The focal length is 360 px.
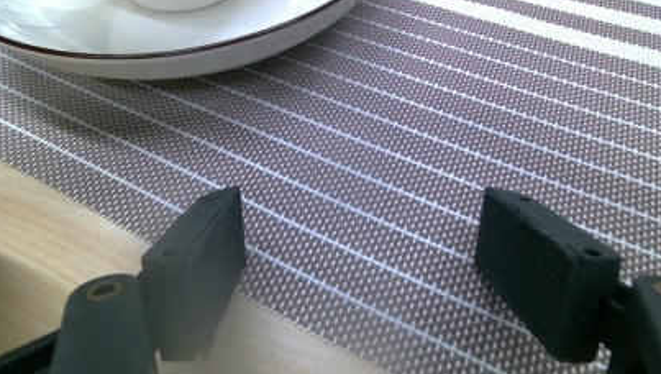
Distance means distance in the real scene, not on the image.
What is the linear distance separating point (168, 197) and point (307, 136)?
51 mm

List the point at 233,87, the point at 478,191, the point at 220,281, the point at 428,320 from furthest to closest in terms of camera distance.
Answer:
the point at 233,87 → the point at 478,191 → the point at 428,320 → the point at 220,281

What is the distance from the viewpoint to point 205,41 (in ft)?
0.474

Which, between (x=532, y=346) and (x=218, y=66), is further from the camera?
(x=218, y=66)

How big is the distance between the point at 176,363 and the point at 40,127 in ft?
0.345

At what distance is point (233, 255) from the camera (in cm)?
8.3

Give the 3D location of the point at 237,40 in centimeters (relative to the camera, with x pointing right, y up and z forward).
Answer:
(-2.8, 4.4, 10.6)

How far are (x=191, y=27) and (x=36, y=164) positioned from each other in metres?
0.079

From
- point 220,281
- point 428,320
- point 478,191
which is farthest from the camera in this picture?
point 478,191

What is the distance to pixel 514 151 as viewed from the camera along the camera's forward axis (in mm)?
125

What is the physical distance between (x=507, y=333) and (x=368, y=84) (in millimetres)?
98

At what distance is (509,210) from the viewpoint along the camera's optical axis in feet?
0.253

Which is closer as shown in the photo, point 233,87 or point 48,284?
point 48,284

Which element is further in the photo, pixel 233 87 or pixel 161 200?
pixel 233 87

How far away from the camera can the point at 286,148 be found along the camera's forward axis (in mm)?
126

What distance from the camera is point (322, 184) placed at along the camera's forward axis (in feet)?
0.389

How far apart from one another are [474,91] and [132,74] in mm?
122

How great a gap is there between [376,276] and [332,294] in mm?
14

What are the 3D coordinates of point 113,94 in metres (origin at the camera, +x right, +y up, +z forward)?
(-0.086, 0.037, 0.140)

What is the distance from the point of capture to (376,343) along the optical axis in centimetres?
9.4

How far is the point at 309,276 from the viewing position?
103mm

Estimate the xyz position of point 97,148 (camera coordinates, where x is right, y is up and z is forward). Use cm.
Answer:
(-8.3, 1.4, 12.7)

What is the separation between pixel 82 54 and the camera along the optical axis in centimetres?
10.3
